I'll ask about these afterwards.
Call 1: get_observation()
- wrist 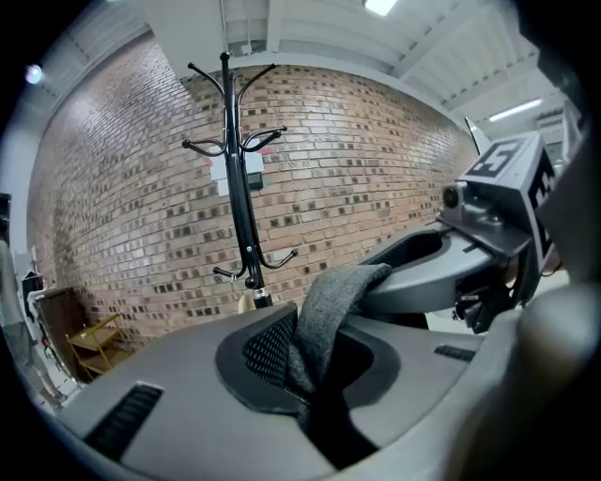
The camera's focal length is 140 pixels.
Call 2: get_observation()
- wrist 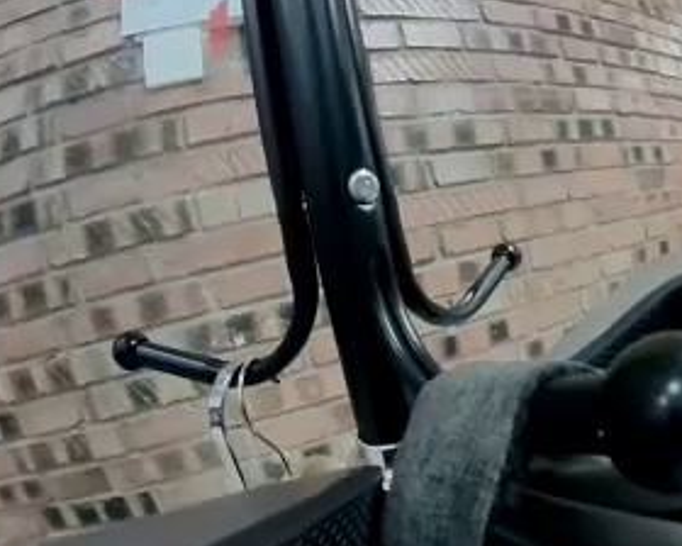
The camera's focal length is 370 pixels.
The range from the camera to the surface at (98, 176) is 0.498 metres.
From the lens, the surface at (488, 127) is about 0.595 metres away.
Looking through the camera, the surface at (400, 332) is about 0.155 metres away.
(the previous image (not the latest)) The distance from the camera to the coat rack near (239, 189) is 0.332 metres.
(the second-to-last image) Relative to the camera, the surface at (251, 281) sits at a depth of 0.341 metres.
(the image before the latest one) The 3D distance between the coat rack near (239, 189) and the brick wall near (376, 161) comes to 0.963 metres.
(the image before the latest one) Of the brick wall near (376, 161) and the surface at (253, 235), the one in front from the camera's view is the surface at (253, 235).
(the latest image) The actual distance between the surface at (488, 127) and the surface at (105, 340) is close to 0.704 metres.
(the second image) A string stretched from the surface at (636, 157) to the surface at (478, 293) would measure 0.796 metres.
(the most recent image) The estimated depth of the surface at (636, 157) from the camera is 0.665 metres.
